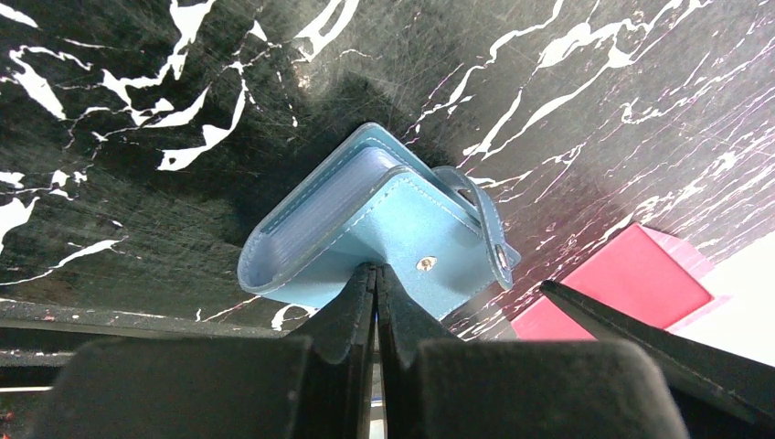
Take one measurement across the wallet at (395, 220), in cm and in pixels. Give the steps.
Real size ≈ 8.4 cm
Endpoints: (274, 209), (502, 230)
Size in the image = sqrt((502 - 274)^2 + (230 - 209)^2) = 229 px
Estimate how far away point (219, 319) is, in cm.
18.2
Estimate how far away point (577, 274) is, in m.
0.352
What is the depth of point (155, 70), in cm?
9.3
